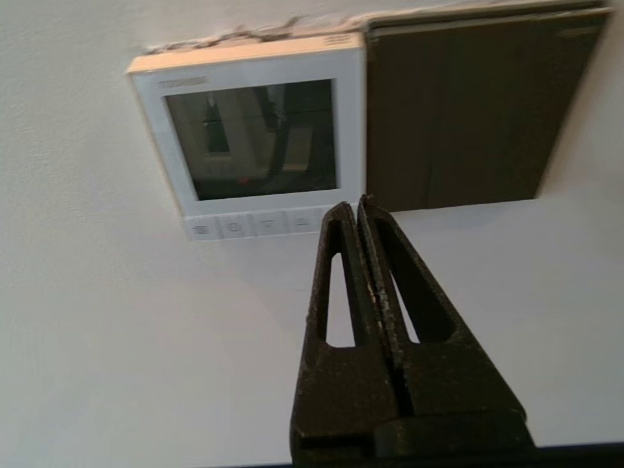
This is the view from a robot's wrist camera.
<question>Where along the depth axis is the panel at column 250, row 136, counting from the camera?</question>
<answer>17 cm</answer>
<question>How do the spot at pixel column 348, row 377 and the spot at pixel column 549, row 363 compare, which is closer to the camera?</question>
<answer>the spot at pixel column 348, row 377</answer>
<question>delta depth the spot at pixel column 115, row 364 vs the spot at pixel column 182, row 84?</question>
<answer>14 cm</answer>
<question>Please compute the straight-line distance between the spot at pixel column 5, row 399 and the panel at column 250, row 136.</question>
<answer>31 cm</answer>
